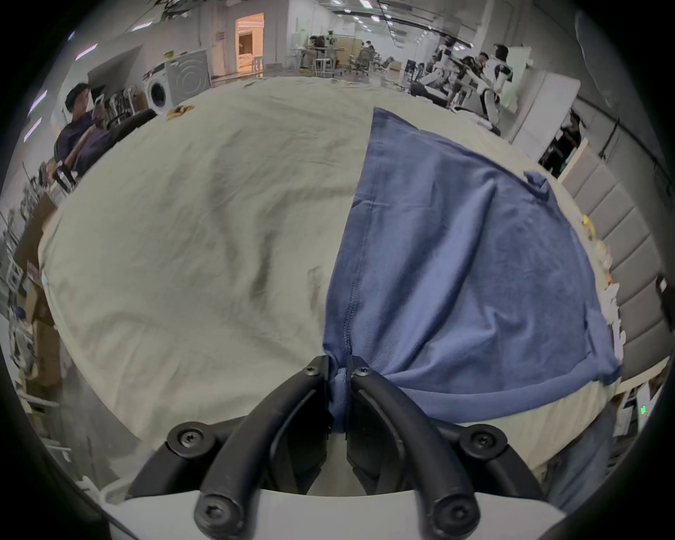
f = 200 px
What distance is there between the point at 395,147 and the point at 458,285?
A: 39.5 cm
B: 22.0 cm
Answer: B
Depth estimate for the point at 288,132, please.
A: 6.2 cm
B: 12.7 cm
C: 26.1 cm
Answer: C
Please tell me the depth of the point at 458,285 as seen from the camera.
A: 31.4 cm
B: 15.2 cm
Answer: B
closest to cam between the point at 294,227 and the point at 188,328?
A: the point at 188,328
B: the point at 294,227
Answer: A
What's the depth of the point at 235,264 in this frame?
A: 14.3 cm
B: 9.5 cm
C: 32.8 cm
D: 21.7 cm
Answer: A
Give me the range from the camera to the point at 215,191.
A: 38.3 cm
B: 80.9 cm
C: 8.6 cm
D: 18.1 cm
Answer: D
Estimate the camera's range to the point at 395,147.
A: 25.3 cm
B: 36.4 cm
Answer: A
